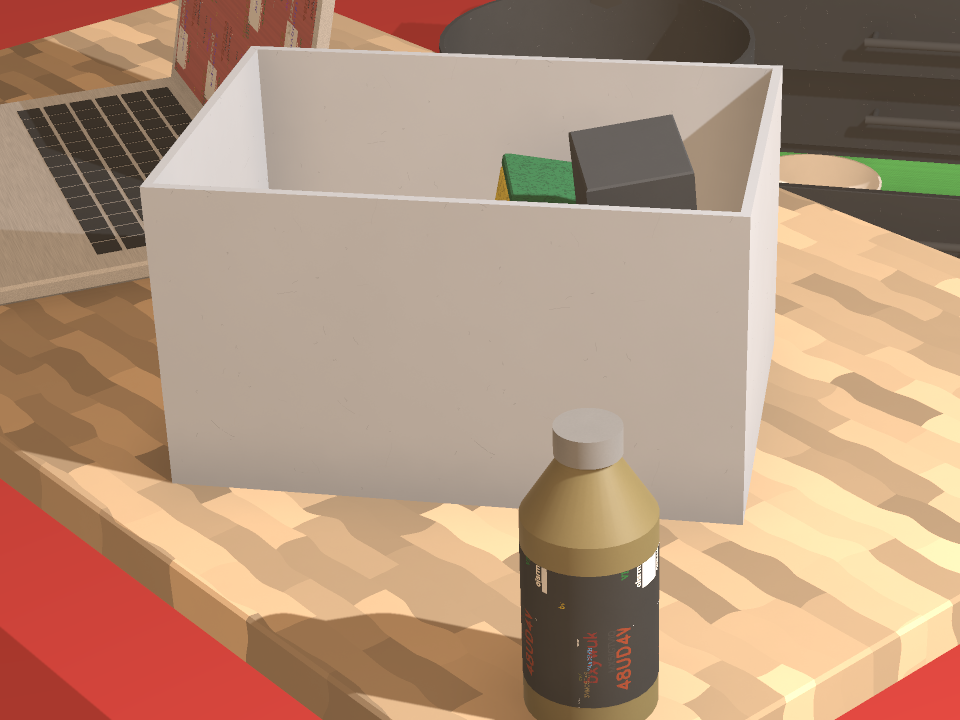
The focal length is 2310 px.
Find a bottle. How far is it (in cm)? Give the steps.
Pixel: (589, 579)
Opposite edges: (520, 564), (658, 564)
Size in the image = 658 − 520 = 138 px
Physical size ≈ 5.9 cm
Distance = focal length × physical size ÷ size in the image = 2310 × 5.9 ÷ 138 = 98.8 cm
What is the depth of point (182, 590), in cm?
114.7
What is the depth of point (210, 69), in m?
1.62
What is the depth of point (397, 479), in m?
1.19
